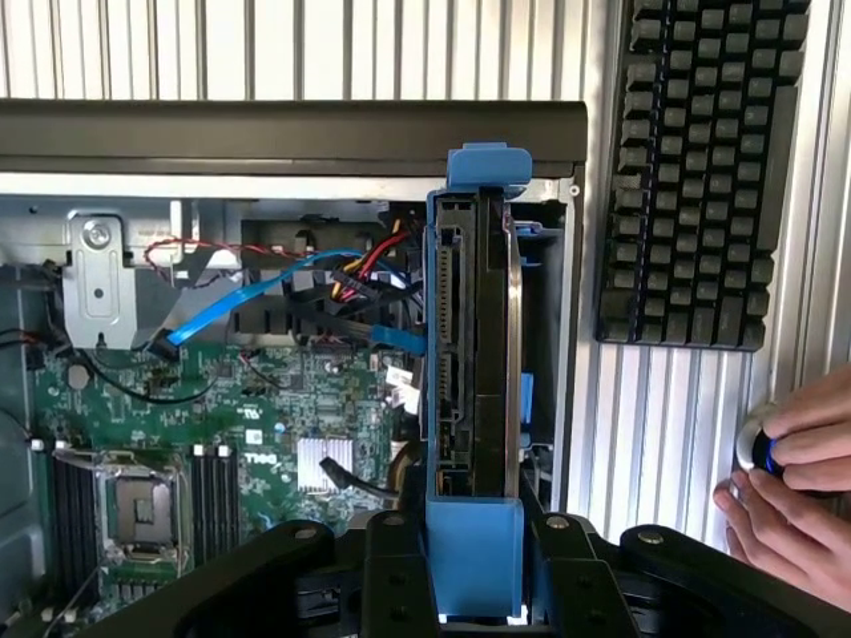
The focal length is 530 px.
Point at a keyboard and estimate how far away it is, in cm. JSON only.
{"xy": [698, 173], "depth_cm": 37.1}
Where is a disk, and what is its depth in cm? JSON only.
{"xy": [472, 346], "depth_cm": 11.7}
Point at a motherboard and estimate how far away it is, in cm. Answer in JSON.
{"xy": [226, 439], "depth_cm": 42.8}
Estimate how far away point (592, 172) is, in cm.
40.5
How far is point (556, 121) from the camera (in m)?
0.240
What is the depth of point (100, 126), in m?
0.253
